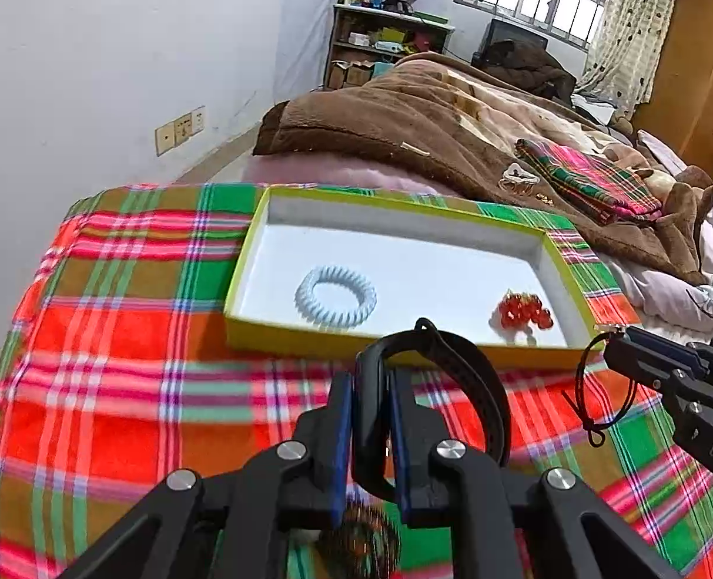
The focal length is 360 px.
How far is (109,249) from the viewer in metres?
0.256

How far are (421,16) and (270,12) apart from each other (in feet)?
4.005

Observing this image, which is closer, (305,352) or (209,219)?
(305,352)

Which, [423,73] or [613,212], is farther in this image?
[423,73]

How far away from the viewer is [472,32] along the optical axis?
1926mm

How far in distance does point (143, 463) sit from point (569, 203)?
0.747 meters

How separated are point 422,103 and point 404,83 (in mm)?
187

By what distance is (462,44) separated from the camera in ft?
6.508

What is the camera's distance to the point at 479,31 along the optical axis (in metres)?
1.910

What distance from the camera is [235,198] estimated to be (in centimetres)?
33.1

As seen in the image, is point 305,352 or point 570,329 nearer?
point 305,352

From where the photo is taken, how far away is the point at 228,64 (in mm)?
1085

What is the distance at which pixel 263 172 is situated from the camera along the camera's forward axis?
0.462 m

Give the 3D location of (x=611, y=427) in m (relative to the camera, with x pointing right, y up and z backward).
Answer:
(0.196, -0.108, -0.215)

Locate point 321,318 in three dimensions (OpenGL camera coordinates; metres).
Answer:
(-0.024, -0.020, -0.245)

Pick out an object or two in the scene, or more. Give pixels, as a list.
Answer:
- black band (468, 382)

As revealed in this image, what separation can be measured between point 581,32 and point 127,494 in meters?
3.008

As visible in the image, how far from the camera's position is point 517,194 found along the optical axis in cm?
55.7
